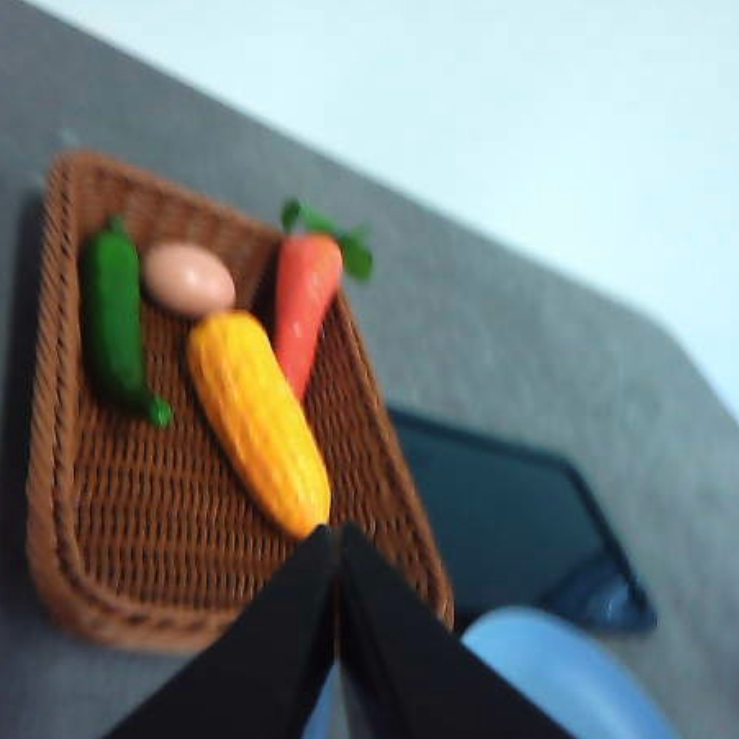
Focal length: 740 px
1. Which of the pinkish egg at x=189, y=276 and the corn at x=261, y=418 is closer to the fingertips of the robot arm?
The corn
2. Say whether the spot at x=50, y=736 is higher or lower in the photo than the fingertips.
Lower
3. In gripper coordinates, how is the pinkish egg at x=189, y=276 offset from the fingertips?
8.8 cm left, 3.3 cm down, 32.3 cm forward
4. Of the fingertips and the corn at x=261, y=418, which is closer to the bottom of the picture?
The fingertips
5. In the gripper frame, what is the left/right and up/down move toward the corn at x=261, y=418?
4.0 cm left, 8.8 cm down
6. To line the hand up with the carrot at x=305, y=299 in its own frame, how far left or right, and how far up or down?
2.0 cm left, 5.1 cm down
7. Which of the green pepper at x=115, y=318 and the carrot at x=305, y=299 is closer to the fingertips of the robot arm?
The green pepper
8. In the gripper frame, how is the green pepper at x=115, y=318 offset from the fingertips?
11.6 cm left, 4.2 cm down, 26.6 cm forward
